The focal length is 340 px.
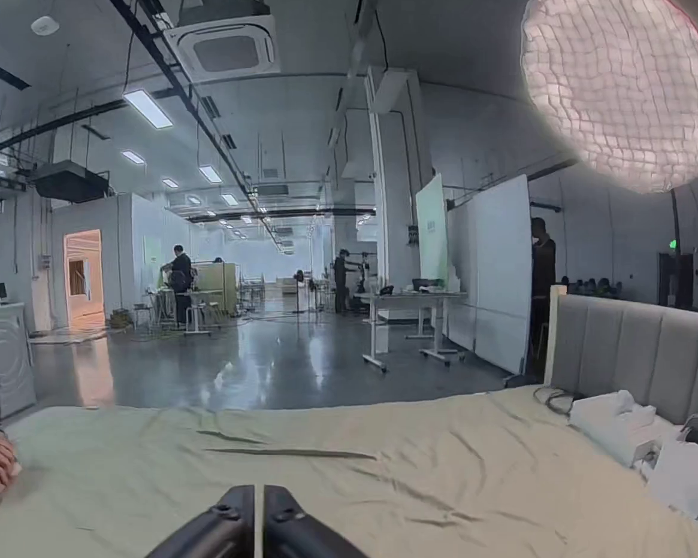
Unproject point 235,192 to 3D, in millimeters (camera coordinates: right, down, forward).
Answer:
(-2536, -2093, 7543)

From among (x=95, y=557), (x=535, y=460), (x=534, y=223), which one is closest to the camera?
(x=95, y=557)

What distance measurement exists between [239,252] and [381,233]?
3.080 meters

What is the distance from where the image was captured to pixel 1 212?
4.575 metres

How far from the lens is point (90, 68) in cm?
353.5

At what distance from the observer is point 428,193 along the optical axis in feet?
14.873

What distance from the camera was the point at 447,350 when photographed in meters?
3.923

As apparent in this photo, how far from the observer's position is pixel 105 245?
19.382 feet

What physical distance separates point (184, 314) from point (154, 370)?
269.4 centimetres

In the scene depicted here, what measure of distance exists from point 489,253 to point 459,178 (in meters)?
4.389

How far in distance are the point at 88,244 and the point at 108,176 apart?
1591 mm

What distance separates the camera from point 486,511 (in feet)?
1.630

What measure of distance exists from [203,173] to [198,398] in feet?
20.349

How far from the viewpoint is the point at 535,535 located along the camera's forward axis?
416 mm

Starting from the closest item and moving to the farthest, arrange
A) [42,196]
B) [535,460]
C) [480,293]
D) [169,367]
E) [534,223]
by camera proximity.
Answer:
[535,460], [169,367], [480,293], [534,223], [42,196]

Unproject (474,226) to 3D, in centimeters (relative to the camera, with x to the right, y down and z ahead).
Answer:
(145.2, -62.8, 380.7)

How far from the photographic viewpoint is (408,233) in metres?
6.258

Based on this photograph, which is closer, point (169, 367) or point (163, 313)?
point (169, 367)

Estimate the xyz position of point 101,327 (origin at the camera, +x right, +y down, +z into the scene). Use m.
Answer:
(-5.077, 0.856, 5.696)

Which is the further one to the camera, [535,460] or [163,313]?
[163,313]

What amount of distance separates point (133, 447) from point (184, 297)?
5.599 m

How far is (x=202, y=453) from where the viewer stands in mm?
667

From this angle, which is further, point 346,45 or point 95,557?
point 346,45
